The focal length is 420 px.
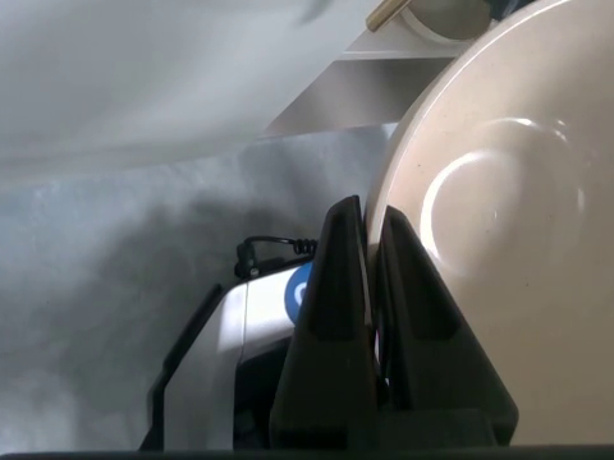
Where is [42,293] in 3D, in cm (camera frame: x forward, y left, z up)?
(64.3, 39.1, -9.4)

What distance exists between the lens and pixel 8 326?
0.629 meters

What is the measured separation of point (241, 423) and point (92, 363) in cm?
29.4

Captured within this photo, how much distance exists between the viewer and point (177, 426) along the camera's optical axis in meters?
0.539

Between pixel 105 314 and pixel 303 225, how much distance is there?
372 mm

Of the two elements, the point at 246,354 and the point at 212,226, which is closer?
the point at 246,354

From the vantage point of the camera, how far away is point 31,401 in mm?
653

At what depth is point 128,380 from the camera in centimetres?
69.5

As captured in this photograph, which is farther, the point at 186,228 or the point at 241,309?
the point at 186,228

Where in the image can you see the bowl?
(567, 219)

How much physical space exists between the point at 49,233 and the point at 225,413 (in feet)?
1.228

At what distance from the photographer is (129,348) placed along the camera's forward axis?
0.693 meters

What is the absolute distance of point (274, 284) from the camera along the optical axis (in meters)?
0.534

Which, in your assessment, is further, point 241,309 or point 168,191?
point 168,191

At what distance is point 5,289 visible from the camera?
2.039 ft

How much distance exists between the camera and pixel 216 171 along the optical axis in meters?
0.740

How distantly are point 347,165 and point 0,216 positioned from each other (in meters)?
0.579

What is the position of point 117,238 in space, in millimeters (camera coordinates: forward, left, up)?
(679, 298, -14)
